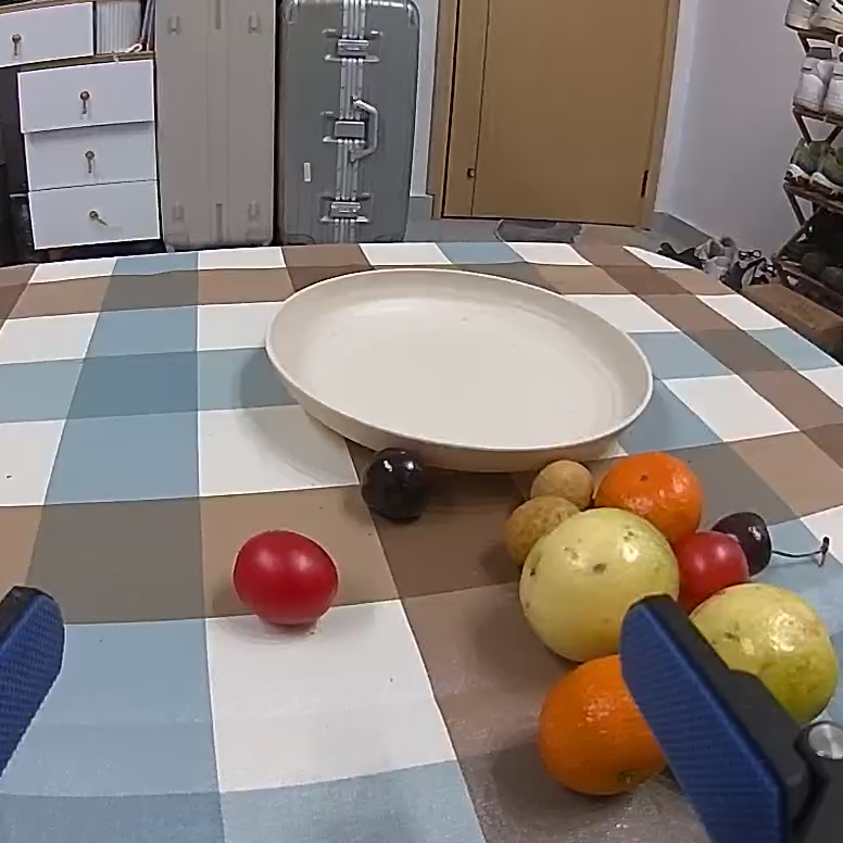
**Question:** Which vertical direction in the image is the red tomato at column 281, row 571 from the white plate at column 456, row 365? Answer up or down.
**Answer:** down

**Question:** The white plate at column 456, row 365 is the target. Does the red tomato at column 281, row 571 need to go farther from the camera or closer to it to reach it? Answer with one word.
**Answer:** farther

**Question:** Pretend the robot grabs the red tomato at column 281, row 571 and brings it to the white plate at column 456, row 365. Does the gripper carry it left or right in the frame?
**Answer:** right

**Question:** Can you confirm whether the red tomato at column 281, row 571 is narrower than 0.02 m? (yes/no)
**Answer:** no

